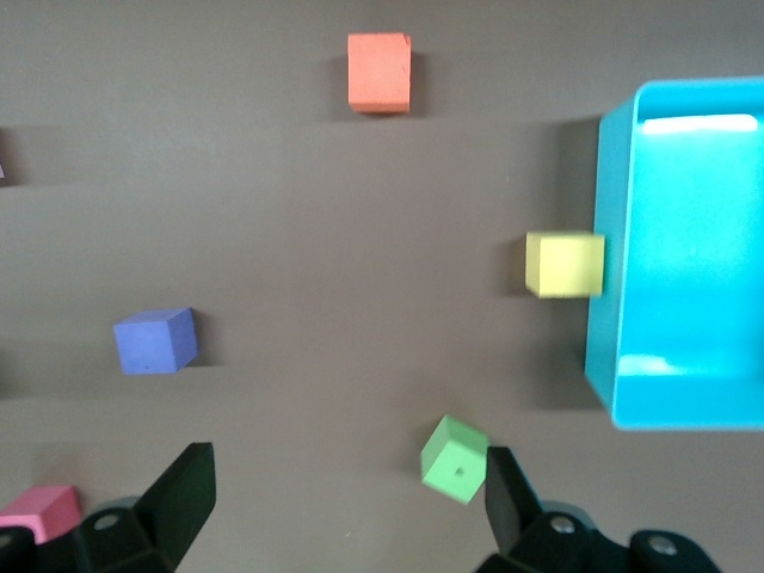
| end effector to the purple-indigo foam cube at (155, 339) axial (cm) | 33.7 |
| alignment offset from the gripper axis to the orange foam cube at (377, 56) (cm; use signs: + is left and up) | (-0.7, 24.5) |
| remaining gripper advance to the orange foam cube at (377, 56) (cm) | 29.9 |
| the green cube at (455, 453) along-axis offset from the fingertips (cm) | 33.0 |
